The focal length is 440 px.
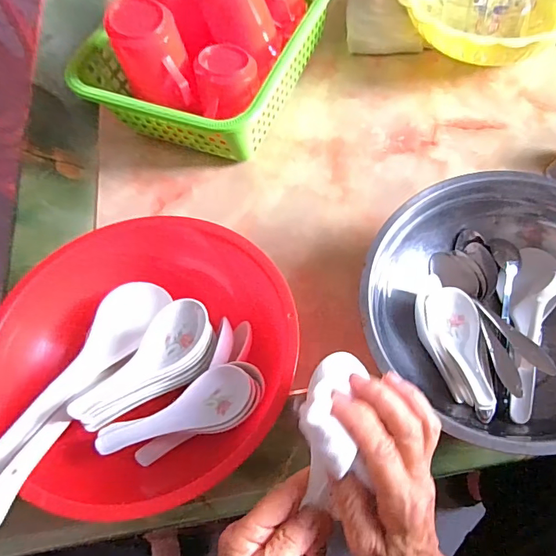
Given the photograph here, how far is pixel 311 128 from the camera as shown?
57.3cm

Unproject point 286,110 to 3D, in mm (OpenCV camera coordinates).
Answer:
(21, -196, 586)

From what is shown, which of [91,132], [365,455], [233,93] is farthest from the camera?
[91,132]

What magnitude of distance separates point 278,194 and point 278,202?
0.01 m

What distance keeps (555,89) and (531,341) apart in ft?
1.19

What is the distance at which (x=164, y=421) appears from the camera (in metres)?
0.38

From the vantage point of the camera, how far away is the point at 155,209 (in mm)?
554

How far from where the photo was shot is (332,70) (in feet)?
2.03

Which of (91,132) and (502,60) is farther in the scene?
(91,132)

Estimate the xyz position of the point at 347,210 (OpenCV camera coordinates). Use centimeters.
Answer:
(8.4, -7.1, 50.8)

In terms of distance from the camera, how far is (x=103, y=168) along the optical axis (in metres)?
0.60

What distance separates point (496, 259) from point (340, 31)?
0.39 m

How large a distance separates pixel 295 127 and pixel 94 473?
42.9cm

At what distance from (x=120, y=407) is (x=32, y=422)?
0.193 feet

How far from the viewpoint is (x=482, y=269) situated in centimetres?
41.6

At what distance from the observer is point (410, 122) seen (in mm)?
550

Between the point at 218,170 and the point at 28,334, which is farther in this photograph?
the point at 218,170

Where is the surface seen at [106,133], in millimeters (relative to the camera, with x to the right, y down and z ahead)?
(-195, -166, 633)

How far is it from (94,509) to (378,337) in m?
0.25

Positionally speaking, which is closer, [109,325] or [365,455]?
[365,455]

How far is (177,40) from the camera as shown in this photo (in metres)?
0.53

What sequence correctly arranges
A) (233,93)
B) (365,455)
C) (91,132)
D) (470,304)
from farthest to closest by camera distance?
(91,132) → (233,93) → (470,304) → (365,455)

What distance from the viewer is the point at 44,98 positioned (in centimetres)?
68.7
